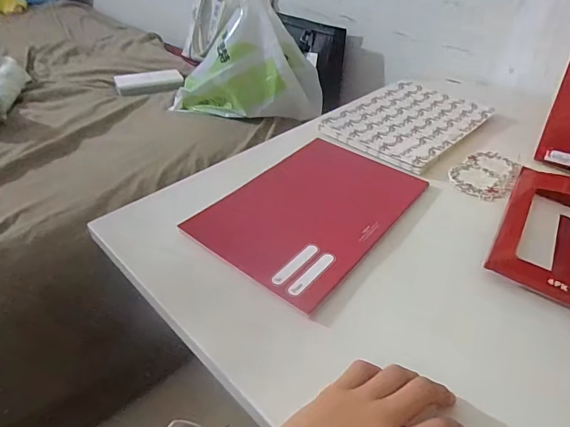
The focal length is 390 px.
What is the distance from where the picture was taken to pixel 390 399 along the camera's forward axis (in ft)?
0.81

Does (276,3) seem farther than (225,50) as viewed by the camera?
Yes

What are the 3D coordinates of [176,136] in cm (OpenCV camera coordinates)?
(-22.1, -15.8, 79.8)

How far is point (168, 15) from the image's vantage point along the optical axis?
1.60 m

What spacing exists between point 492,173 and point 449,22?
1.433 feet

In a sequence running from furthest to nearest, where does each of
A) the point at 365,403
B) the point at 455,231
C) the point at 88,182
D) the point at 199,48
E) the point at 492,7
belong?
the point at 199,48 → the point at 492,7 → the point at 88,182 → the point at 455,231 → the point at 365,403

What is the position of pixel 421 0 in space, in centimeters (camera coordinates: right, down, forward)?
(28.6, -44.4, 81.3)

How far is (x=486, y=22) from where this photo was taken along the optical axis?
2.441 feet

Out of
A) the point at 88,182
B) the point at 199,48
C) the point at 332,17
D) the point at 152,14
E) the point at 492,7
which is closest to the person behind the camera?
the point at 88,182

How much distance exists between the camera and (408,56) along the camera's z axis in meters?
0.87

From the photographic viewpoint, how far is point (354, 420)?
232 millimetres

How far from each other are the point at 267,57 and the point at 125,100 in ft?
1.35

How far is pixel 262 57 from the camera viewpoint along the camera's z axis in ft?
2.54

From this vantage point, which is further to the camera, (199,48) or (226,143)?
(199,48)

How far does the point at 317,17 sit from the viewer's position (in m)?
1.00

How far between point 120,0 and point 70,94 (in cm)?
89.8

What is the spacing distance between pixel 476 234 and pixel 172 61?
0.99 metres

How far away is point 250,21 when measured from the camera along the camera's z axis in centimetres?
74.9

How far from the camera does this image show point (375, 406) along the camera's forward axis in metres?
0.24

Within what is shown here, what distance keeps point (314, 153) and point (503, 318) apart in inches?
12.25

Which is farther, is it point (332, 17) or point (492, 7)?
point (332, 17)

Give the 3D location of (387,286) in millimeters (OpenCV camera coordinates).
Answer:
(95, 68, 358)

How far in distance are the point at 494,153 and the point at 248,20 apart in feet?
1.66
